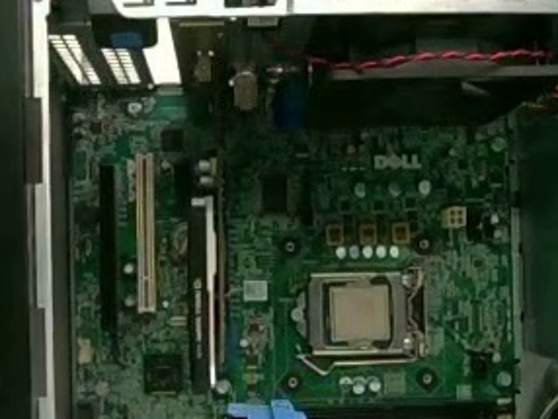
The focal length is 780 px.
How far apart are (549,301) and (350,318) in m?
0.10

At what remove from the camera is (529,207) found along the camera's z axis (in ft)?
1.43

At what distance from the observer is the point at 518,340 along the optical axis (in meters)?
0.44

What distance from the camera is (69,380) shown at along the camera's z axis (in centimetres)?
37.9

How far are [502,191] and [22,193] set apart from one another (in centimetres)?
27.4

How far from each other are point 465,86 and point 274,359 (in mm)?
185

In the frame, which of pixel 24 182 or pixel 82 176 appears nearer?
pixel 24 182

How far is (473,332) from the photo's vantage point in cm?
43.2

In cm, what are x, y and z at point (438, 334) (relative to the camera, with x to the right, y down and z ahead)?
(8.8, 7.0, 43.0)

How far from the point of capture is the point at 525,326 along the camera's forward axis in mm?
441

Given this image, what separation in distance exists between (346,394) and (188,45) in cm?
20.5

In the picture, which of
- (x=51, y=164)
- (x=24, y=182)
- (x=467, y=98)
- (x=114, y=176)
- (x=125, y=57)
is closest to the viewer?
(x=24, y=182)

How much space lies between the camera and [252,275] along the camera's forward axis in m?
0.43

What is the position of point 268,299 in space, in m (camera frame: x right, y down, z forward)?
(-0.006, 0.050, 0.425)

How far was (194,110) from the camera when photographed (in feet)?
1.42

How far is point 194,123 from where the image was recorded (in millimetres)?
431

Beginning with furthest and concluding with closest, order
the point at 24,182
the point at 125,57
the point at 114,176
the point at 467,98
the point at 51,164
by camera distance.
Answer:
the point at 114,176
the point at 125,57
the point at 467,98
the point at 51,164
the point at 24,182

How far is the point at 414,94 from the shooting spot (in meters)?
0.33

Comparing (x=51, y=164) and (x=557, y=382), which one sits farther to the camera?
(x=557, y=382)

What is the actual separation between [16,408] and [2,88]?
112mm

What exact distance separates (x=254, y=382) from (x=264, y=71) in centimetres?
16.7

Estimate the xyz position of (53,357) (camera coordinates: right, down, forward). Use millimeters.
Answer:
(-80, 53, 269)

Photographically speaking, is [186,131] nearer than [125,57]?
No
